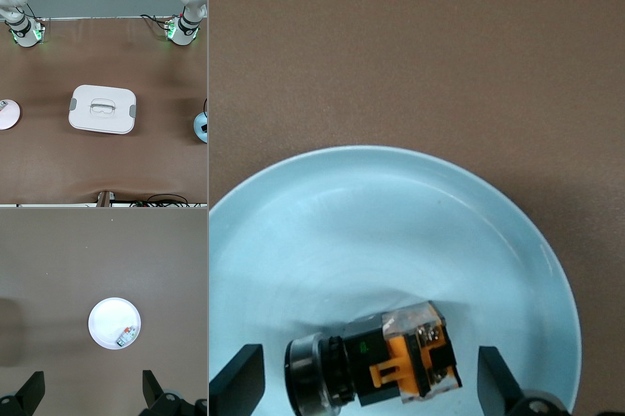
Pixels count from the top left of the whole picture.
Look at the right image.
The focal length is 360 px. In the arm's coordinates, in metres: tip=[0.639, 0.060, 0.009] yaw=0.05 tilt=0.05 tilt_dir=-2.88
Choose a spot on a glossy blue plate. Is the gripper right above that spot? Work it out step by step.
Glossy blue plate: at (372, 215)
Spot straight below the gripper: (370, 366)
Offset right in the picture ≈ 0.001 m
Offset up in the picture ≈ 0.068 m
Picture right, in the arm's axes = (cos(yaw), sin(yaw)) = (cos(0.05), sin(0.05)) = (0.999, 0.050)
Picture up, in the arm's axes = (-sin(yaw), cos(yaw)) = (-0.050, 0.999)
Move = offset right × picture right + offset up × picture up = 0.001 × (0.999, 0.050) + 0.068 × (-0.050, 0.999) = (-0.002, 0.068) m
Goal = tip + move = (0.639, 0.060) + (-0.002, 0.068) = (0.637, 0.128) m
Length of the move = √((-0.002)² + 0.068²) = 0.068 m
Lined up (within 0.02 m)? 0.068 ≥ 0.02, so no
